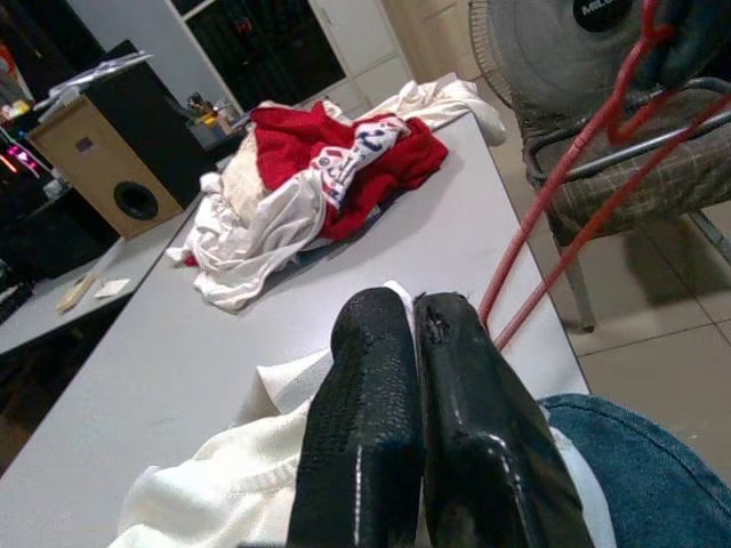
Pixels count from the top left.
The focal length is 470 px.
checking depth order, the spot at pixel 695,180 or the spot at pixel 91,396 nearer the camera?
The spot at pixel 91,396 is nearer.

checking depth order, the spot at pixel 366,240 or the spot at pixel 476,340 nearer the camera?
The spot at pixel 476,340 is nearer.

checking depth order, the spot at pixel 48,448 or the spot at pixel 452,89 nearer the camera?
The spot at pixel 48,448 is nearer.

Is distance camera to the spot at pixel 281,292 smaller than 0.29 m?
No

